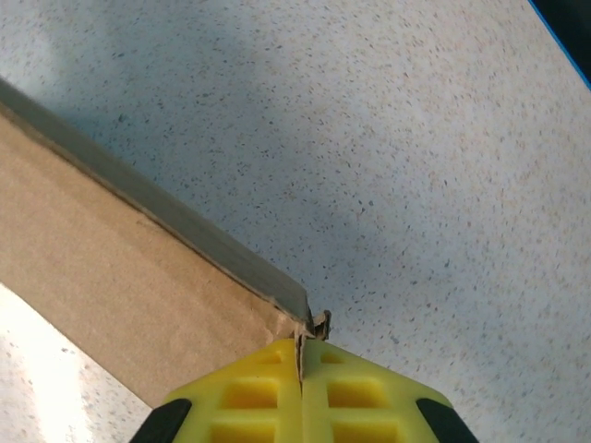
Side of the cardboard seen at (x=152, y=290) with respect to the end effector: left or right? Tell me briefly. Left for the cardboard seen at (x=152, y=290).
Along the approach axis only, how far from the fingertips to the cardboard seen at (x=152, y=290) (inches)? Tell me briefly. Approx. 1.1 inches.
